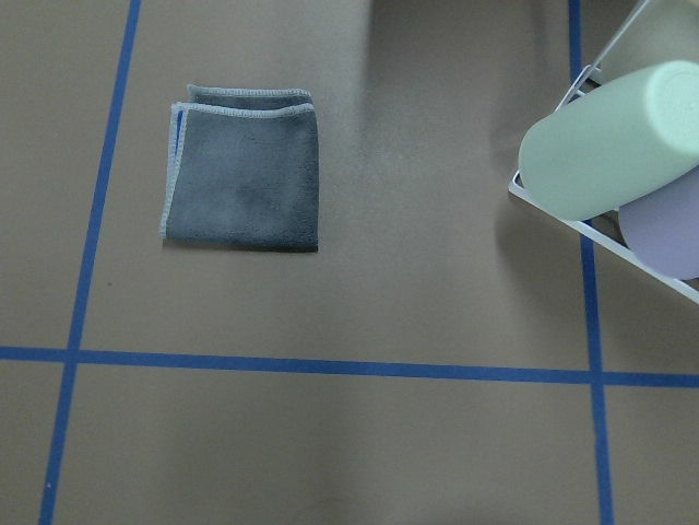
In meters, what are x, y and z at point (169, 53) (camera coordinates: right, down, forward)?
(-0.153, -0.175, 0.425)

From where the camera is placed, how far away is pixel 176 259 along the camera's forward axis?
15.11 inches

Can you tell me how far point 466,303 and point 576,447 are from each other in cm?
12.5

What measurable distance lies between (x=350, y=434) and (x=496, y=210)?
202 millimetres

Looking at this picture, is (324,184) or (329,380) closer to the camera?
(329,380)

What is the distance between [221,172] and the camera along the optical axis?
15.28 inches

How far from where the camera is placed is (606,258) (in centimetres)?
38.8

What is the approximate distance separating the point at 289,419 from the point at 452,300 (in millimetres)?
147

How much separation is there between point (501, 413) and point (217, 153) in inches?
11.30

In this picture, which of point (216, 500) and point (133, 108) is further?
point (133, 108)

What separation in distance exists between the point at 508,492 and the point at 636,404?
113mm

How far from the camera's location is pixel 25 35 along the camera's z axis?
429 millimetres

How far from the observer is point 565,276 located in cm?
38.4

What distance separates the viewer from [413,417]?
35.9cm

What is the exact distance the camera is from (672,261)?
32.4 cm

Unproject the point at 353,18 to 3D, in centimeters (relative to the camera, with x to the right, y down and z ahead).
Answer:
(0.2, -20.9, 43.5)

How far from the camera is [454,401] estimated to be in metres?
0.36

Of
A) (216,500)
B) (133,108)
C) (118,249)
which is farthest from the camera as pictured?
(133,108)

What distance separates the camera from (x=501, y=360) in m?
0.37

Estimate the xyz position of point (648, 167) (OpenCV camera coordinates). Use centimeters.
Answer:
(17.0, -5.3, 28.9)

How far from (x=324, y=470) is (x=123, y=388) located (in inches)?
6.09

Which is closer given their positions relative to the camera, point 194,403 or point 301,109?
point 194,403

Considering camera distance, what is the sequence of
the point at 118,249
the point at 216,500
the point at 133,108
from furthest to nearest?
the point at 133,108
the point at 118,249
the point at 216,500
